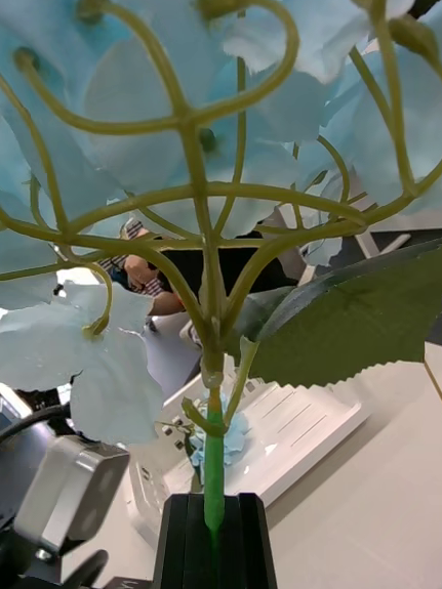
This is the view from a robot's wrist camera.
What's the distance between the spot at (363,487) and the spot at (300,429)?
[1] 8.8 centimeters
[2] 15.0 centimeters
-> 2
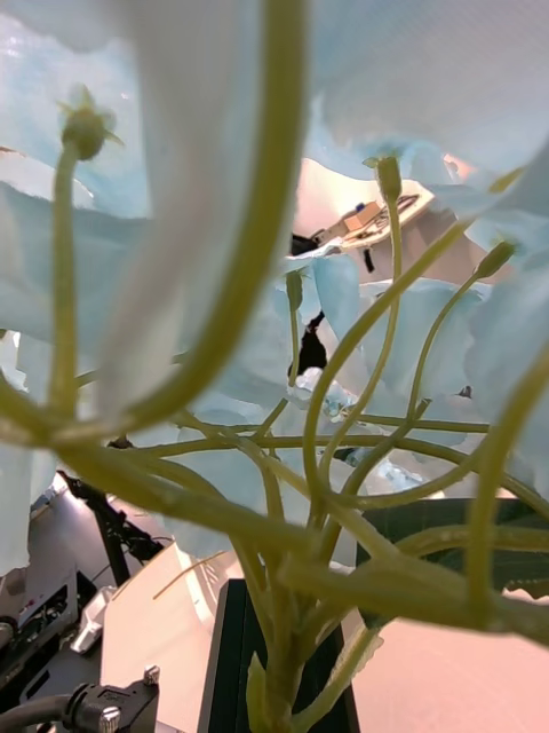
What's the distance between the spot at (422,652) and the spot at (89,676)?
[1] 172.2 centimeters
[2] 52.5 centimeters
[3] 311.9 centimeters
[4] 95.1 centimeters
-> 1
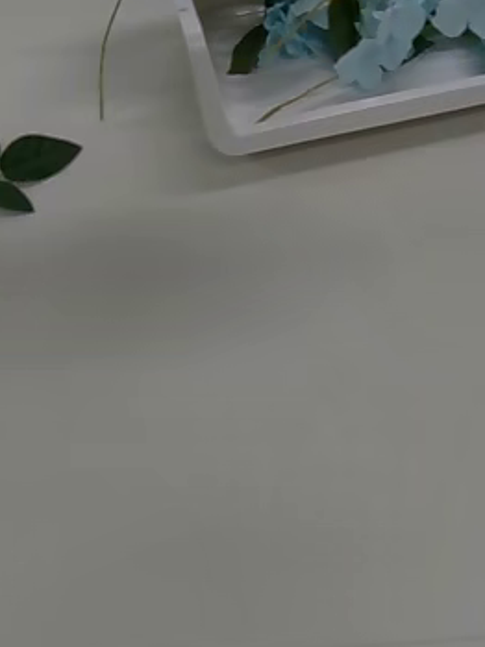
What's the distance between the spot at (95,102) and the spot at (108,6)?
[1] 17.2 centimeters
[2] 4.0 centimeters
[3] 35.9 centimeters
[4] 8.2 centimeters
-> 1
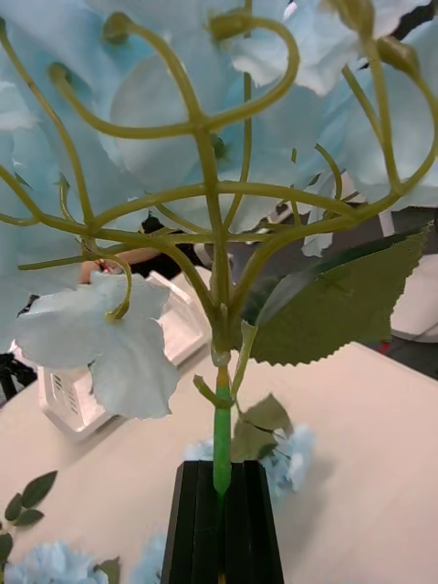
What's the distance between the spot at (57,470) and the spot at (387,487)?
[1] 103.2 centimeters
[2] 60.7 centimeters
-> 2
